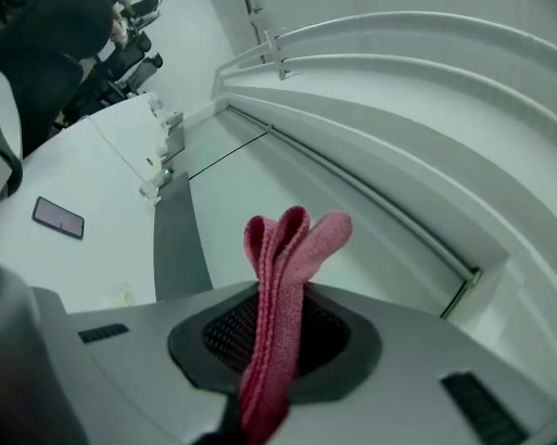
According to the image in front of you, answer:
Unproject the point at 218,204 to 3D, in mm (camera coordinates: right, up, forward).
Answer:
(-435, 125, 1138)

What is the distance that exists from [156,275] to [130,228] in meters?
0.241

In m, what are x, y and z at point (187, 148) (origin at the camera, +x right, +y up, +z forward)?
(-1.396, 1.105, 2.113)

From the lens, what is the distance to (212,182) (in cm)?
134.0

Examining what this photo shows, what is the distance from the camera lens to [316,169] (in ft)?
3.423

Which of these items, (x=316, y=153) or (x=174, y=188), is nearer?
(x=174, y=188)

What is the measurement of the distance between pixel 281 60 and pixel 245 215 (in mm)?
1359

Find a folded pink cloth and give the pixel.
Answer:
(279, 277)

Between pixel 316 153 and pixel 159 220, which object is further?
pixel 316 153

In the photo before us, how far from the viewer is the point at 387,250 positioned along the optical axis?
0.634m

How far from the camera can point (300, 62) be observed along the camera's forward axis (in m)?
0.864

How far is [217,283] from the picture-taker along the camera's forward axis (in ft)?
2.571

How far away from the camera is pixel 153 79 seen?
215.0cm

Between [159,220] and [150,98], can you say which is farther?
[150,98]

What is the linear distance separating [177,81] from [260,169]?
3.543m

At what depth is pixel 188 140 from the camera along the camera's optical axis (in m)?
2.318

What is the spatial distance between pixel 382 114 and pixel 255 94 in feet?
6.368

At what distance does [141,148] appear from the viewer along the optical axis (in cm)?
98.1
